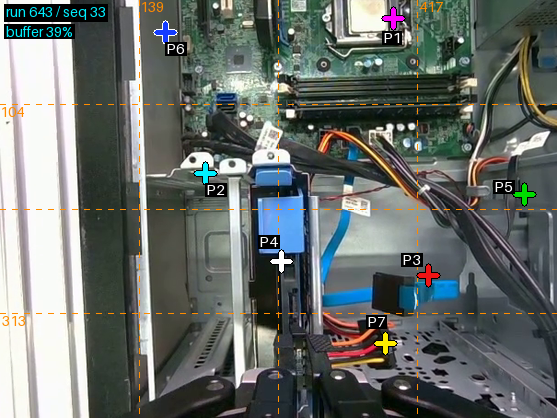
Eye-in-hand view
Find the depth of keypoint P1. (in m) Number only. 0.304
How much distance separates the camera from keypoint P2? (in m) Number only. 0.176
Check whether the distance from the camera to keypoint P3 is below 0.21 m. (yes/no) no
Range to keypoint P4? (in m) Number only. 0.175
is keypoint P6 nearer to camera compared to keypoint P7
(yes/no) no
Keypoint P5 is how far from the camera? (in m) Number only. 0.249
